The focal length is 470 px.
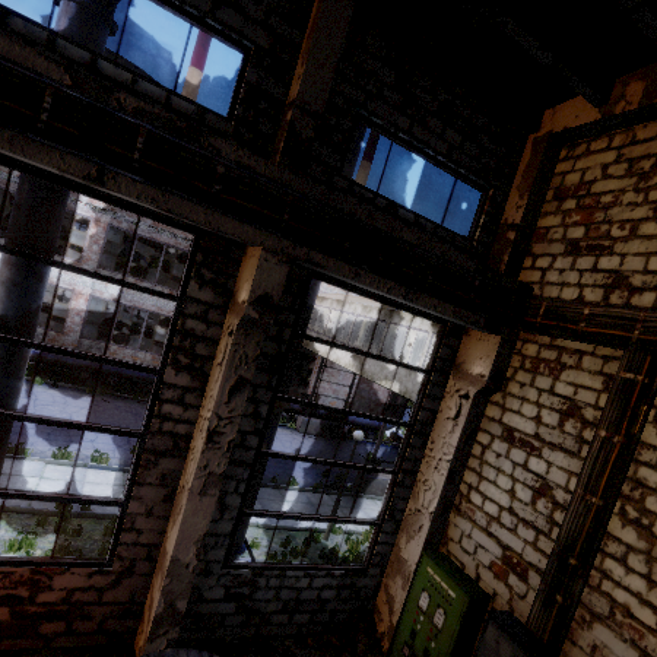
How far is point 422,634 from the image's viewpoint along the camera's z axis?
7.22 meters

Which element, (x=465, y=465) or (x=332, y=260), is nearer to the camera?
(x=332, y=260)

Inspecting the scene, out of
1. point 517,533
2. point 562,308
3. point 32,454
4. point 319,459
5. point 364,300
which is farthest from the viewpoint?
point 364,300

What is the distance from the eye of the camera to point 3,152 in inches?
218

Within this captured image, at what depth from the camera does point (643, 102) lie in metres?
6.68

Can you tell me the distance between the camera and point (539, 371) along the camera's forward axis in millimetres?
7364

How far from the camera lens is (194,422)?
7169 millimetres

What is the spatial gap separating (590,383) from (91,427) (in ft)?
23.4

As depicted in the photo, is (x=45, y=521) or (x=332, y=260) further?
(x=45, y=521)

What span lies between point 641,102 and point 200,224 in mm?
6398

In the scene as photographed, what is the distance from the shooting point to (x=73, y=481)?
13.3 m

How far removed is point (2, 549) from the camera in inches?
378

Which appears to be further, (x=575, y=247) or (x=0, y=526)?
(x=0, y=526)

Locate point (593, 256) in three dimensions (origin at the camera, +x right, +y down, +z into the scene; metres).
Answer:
(4.18, -1.11, 7.10)

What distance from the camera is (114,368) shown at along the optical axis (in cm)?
2299

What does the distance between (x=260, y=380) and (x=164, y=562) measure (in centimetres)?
299

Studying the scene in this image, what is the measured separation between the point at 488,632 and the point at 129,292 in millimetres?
23062

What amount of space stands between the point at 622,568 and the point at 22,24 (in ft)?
31.2

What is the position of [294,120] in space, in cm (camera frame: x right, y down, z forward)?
(-40, -272, 669)

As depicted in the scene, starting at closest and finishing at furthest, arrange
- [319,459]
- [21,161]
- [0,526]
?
[21,161]
[319,459]
[0,526]

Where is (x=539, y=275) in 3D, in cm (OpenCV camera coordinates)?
(373, -91, 801)

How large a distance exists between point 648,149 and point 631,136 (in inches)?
18.9

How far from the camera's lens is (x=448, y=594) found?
6.96 metres
